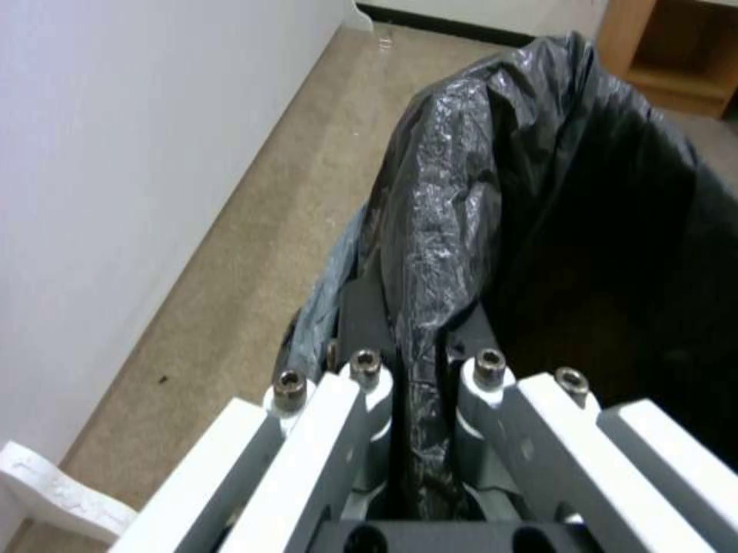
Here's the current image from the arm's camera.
**Camera distance of the bin at (553, 199)?
(1) 1489mm (2) 721mm (3) 169mm (4) 350mm**
(3) 169mm

**Could you estimate how far the surface at (198, 319) is from the camera?
(1) 339mm (2) 2400mm (3) 1250mm (4) 651mm**
(4) 651mm

**What depth would a depth sensor at the camera report for the surface at (326, 65)?
(1) 799mm (2) 1345mm**
(2) 1345mm

**distance from camera to the surface at (223, 103)?
(1) 240mm (2) 425mm (3) 754mm**
(3) 754mm

**I'm trying to figure out if the surface at (29, 210) or the surface at (242, 137) is closer to the camera. Which?
(1) the surface at (242, 137) (2) the surface at (29, 210)**
(2) the surface at (29, 210)

**Which is farther away in this picture, the surface at (470, 92) or the surface at (390, 316)?
(1) the surface at (470, 92) (2) the surface at (390, 316)**
(1) the surface at (470, 92)

